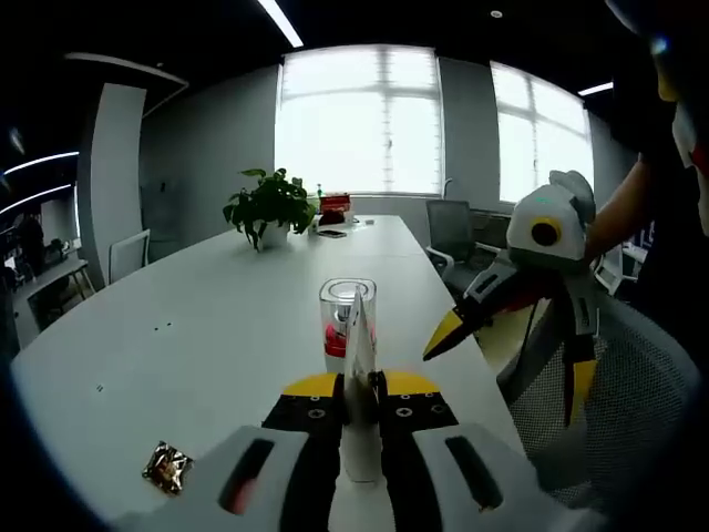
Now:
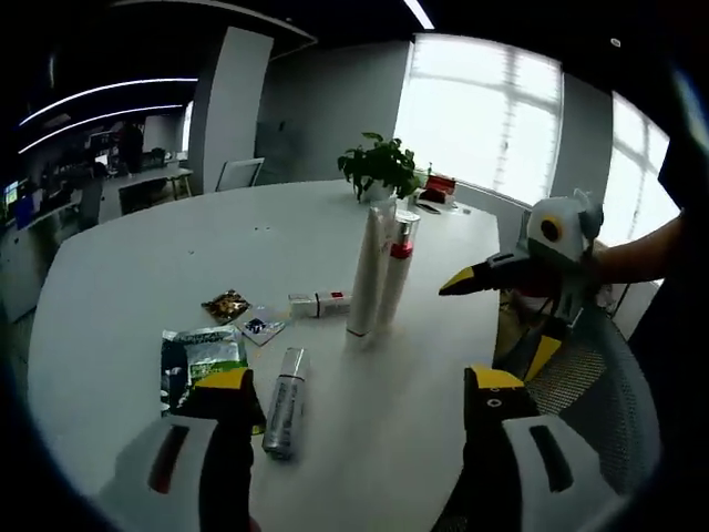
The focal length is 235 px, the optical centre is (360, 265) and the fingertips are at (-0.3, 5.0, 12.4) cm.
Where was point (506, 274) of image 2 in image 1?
[494, 300]
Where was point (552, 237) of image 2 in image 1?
[548, 241]
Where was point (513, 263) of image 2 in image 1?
[501, 285]
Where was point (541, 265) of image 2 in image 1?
[535, 275]
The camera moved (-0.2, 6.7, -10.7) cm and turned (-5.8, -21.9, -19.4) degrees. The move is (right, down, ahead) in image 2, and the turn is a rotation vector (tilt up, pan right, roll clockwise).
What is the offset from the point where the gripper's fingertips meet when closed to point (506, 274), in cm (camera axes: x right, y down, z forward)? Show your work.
In image 1: (494, 300)
Lens distortion: noticeable, but triangulation still works here
Without the rotation = (494, 300) rotated by (5.8, 21.9, 19.4) degrees = (622, 360)
Disparity in x = 622 - 506 = 116 px
Pixels from centre = 622 - 360 = 262 px
Depth = (focal length * move right - pixels from centre * move ahead) / disparity = (235 * (-0.2) - 262 * (-10.7)) / 116 = (-47 - (-2803.4)) / 116 = 2756.4 / 116 = 23.8 cm
Right of the camera ≈ 17.4 cm
Down from the camera ≈ 1.1 cm
From the fingertips = (right, down, depth) - fingertips = (17.4, 1.1, 23.8) - (-0.3, 5.0, 12.4) = (17.7, -3.9, 11.4) cm
Is that point where the fingertips would close? no
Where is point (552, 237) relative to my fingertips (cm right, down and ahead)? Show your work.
In image 1: (548, 241)
Lens distortion: noticeable, but triangulation still works here
Without the rotation = (548, 241) rotated by (5.8, 21.9, 19.4) degrees = (775, 319)
Disparity in x = 775 - 552 = 223 px
Pixels from centre = 775 - 360 = 415 px
Depth = (focal length * move right - pixels from centre * move ahead) / disparity = (235 * (-0.2) - 415 * (-10.7)) / 223 = (-47 - (-4440.5)) / 223 = 4393.5 / 223 = 19.7 cm
Right of the camera ≈ 21.7 cm
Down from the camera ≈ -3.1 cm
From the fingertips = (right, down, depth) - fingertips = (21.7, -3.1, 19.7) - (-0.3, 5.0, 12.4) = (22.0, -8.1, 7.3) cm
Is that point where the fingertips would close? no
